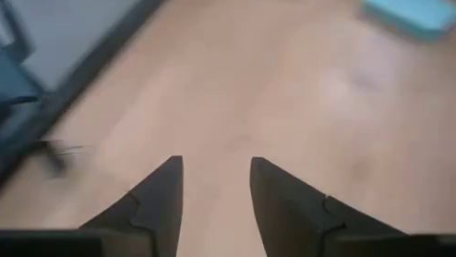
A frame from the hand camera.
How far is the light blue notepad at x=415, y=9 from the end of the gripper fingers? Round it. 13 inches.
